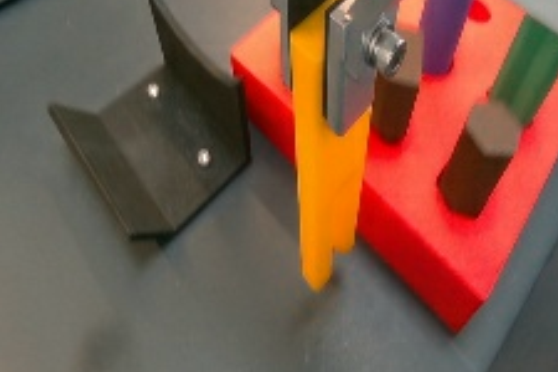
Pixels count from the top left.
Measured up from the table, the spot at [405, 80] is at 10.0 cm.
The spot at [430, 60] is 6.1 cm above the table.
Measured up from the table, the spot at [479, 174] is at 8.5 cm.
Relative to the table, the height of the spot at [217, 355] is 0.0 cm.
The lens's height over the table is 26.9 cm.
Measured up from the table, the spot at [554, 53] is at 11.0 cm.
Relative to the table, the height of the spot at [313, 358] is 0.0 cm.
